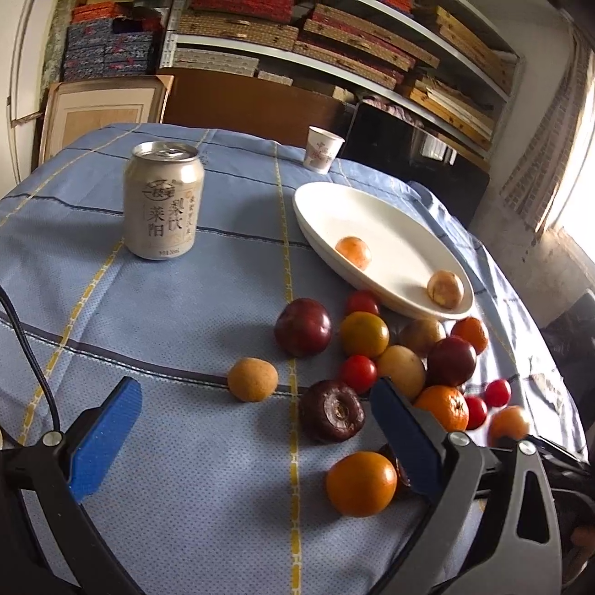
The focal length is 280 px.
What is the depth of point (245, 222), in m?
0.304
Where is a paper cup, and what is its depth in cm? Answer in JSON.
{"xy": [324, 145], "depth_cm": 47.1}
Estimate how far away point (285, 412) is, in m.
0.164
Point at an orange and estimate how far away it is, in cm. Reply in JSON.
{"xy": [362, 482], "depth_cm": 11.0}
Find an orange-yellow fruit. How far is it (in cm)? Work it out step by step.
Pixel: (352, 248)
Edges: (341, 239), (370, 262)
Apparent size = sqrt((370 - 341)**2 + (262 - 239)**2) = 37 px
Real size ~ 3.5 cm
Distance from the camera = focal length * real size / apparent size = 280 * 3.5 / 37 = 26.5 cm
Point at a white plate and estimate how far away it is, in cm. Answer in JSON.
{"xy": [332, 211], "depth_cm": 35.5}
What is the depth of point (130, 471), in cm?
11.5
